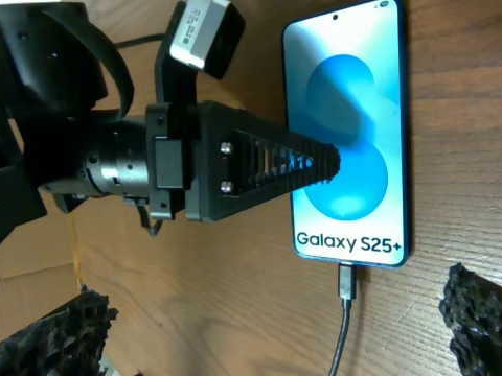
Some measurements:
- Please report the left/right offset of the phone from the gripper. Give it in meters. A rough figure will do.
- Right: 0.05 m.
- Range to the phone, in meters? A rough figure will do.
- 0.21 m.
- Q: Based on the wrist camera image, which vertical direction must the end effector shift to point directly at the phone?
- Up.
